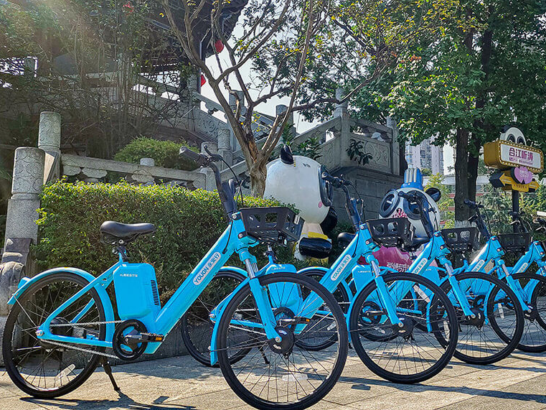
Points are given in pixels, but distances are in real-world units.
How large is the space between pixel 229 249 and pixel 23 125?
1032 centimetres

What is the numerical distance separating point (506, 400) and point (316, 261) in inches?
202

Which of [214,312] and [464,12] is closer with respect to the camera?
[214,312]

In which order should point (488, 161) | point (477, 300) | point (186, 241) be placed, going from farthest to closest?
point (488, 161), point (186, 241), point (477, 300)

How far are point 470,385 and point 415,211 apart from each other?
7.16 ft

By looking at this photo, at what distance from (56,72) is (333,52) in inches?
284

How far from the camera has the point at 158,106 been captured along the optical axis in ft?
46.7

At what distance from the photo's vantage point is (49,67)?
41.2ft

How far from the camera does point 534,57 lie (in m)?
12.3

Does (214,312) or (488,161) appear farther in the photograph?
(488,161)

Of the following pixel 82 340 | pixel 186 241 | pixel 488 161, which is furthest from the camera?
pixel 488 161

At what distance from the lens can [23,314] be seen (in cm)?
416

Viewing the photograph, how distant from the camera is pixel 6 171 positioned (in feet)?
34.3

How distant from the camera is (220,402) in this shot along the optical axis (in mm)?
3677

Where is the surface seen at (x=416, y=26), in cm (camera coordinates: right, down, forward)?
(319, -397, 1166)

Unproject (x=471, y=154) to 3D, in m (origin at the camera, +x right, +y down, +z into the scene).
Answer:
(5.34, -1.35, 14.17)

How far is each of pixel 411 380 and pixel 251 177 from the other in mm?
7181

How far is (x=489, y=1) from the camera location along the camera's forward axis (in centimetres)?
1211

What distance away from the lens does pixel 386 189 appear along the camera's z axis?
15.5m

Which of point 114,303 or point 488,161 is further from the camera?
point 488,161

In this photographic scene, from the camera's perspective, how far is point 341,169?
47.2 feet

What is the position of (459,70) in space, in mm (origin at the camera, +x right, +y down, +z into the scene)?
(4063, -2922, 11435)

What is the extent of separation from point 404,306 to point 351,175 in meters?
10.3
